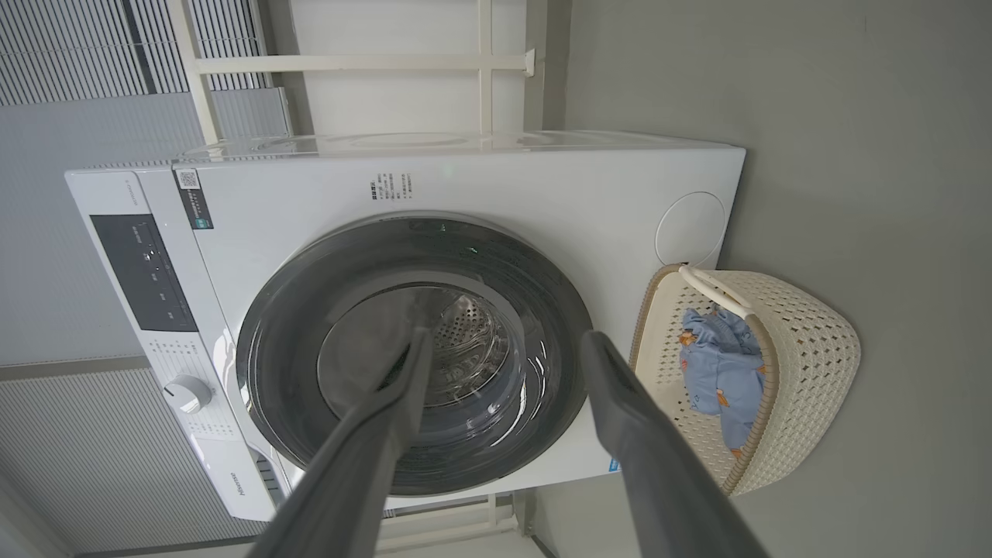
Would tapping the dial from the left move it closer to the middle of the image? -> Yes
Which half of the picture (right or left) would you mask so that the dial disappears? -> Left
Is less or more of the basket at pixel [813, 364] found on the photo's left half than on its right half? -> Less
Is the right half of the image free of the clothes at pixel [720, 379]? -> No
